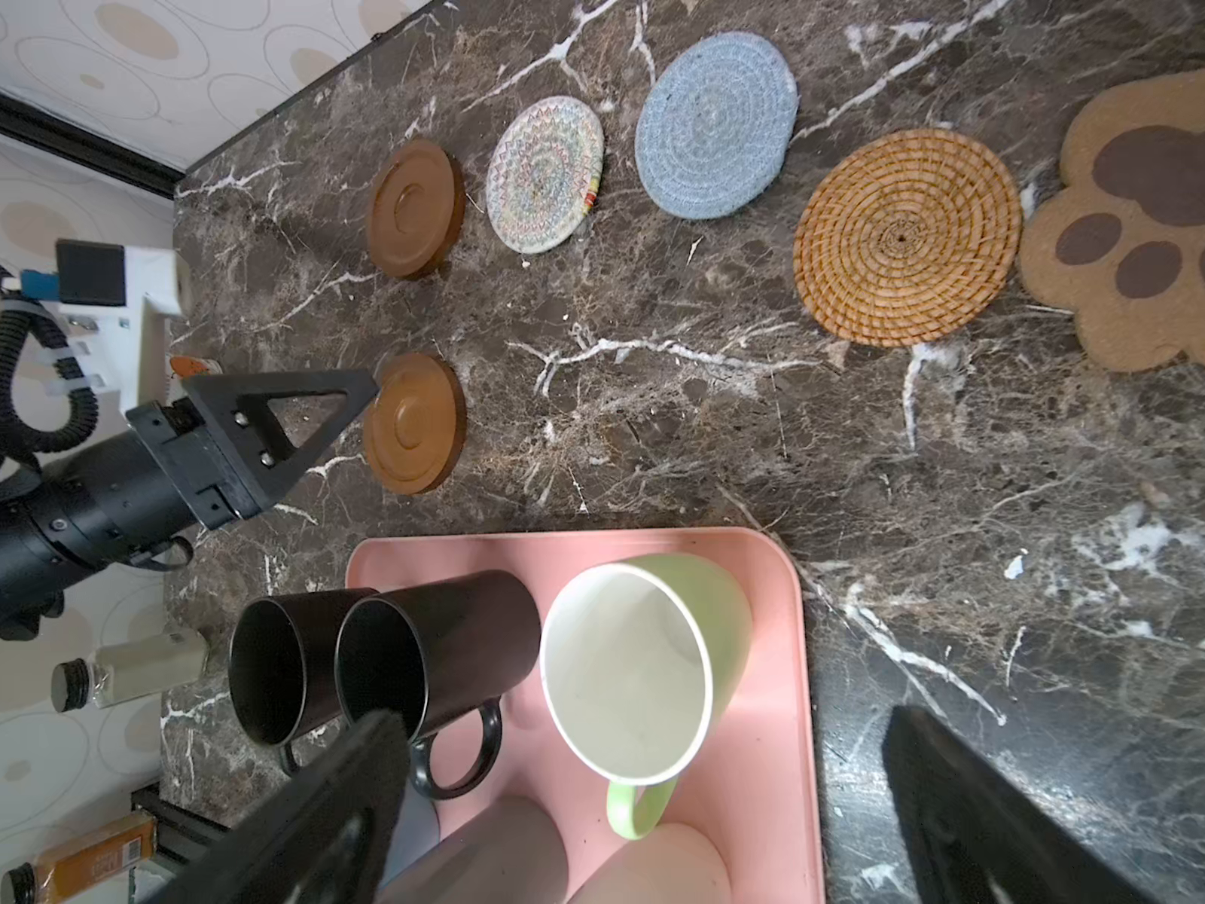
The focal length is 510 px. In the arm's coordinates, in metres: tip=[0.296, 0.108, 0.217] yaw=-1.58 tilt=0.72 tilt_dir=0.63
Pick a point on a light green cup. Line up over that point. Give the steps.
Light green cup: at (649, 619)
Going straight down, the gripper lands at: (817, 578)
Error right in the picture ≈ -0.083 m
Error up in the picture ≈ -0.020 m
Picture right, in the arm's axes = (cos(yaw), sin(yaw)) = (cos(-1.58), sin(-1.58)) = (-0.009, -1.000)
Picture up, in the arm's axes = (-sin(yaw), cos(yaw)) = (1.000, -0.009)
Move = error right × picture right + error up × picture up = -0.083 × (-0.009, -1.000) + (-0.020) × (1.000, -0.009) = (-0.019, 0.083) m
New position = tip + move = (0.296, 0.108) + (-0.019, 0.083) = (0.277, 0.191) m
Length of the move = √((-0.019)² + 0.083²) = 0.085 m
Lined up to begin with (within 0.02 m)? 0.085 ≥ 0.02, so no
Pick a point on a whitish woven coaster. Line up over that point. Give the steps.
Whitish woven coaster: at (544, 171)
Going straight down, the gripper lands at: (817, 578)
Error right in the picture ≈ -0.179 m
Error up in the picture ≈ 0.265 m
Picture right, in the arm's axes = (cos(yaw), sin(yaw)) = (cos(-1.58), sin(-1.58)) = (-0.009, -1.000)
Picture up, in the arm's axes = (-sin(yaw), cos(yaw)) = (1.000, -0.009)
Move = error right × picture right + error up × picture up = -0.179 × (-0.009, -1.000) + 0.265 × (1.000, -0.009) = (0.267, 0.177) m
New position = tip + move = (0.296, 0.108) + (0.267, 0.177) = (0.563, 0.285) m
Length of the move = √(0.267² + 0.177²) = 0.320 m
Lined up to begin with (within 0.02 m)? 0.320 ≥ 0.02, so no
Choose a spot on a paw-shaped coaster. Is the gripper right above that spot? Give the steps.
Paw-shaped coaster: at (1197, 239)
Going straight down, the gripper lands at: (817, 578)
Error right in the picture ≈ 0.159 m
Error up in the picture ≈ 0.141 m
Picture right, in the arm's axes = (cos(yaw), sin(yaw)) = (cos(-1.58), sin(-1.58)) = (-0.009, -1.000)
Picture up, in the arm's axes = (-sin(yaw), cos(yaw)) = (1.000, -0.009)
Move = error right × picture right + error up × picture up = 0.159 × (-0.009, -1.000) + 0.141 × (1.000, -0.009) = (0.140, -0.160) m
New position = tip + move = (0.296, 0.108) + (0.140, -0.160) = (0.436, -0.052) m
Length of the move = √(0.140² + (-0.160)²) = 0.213 m
Lined up (within 0.02 m)? 0.213 ≥ 0.02, so no
